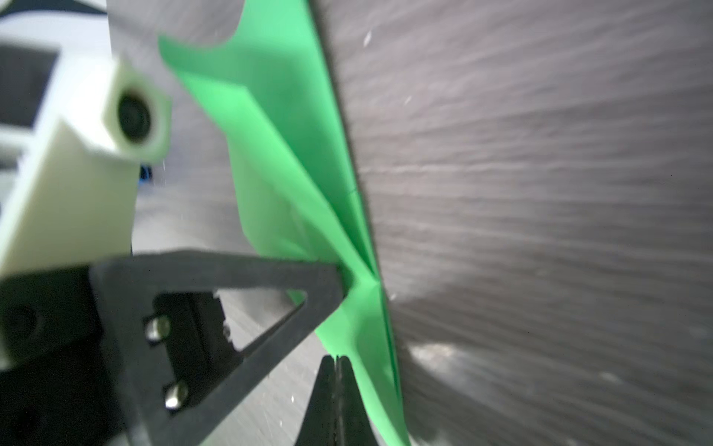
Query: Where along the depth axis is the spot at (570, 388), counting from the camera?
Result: Roughly 6.0cm.
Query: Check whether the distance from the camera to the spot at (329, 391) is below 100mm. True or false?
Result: True.
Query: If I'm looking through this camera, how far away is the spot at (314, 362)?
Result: Roughly 12.7cm.
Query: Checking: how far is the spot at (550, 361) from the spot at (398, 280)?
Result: Roughly 4.4cm.
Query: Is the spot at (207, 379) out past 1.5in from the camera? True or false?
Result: True.
